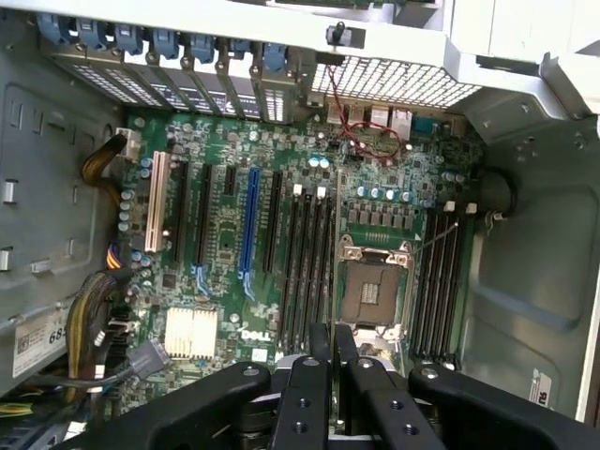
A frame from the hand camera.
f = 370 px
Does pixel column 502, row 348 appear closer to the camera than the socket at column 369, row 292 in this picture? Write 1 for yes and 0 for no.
1

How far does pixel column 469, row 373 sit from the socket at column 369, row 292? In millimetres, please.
119 millimetres

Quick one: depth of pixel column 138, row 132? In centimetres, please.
32.7 centimetres

